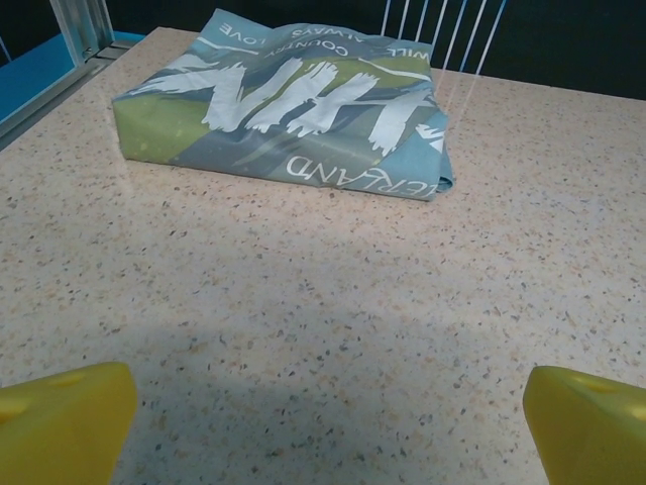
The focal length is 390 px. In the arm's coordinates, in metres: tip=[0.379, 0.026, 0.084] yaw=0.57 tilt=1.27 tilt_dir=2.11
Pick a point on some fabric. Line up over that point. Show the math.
Fabric: at (301, 103)
Spot straight below the gripper: (304, 476)
Gap right in the image ≈ -0.016 m
Gap up in the image ≈ 0.207 m
Image right, in the arm's axes = (cos(yaw), sin(yaw)) = (cos(0.57), sin(0.57)) = (0.842, 0.540)
Image up, in the arm's axes = (-sin(yaw), cos(yaw)) = (-0.540, 0.842)
Move = gap right × image right + gap up × image up = -0.016 × (0.842, 0.540) + 0.207 × (-0.540, 0.842) = (-0.125, 0.166) m
New position = tip + move = (0.379, 0.026) + (-0.125, 0.166) = (0.254, 0.192) m
Length of the move = √((-0.125)² + 0.166²) = 0.208 m
Already lined up (within 0.02 m)? 0.208 ≥ 0.02, so no
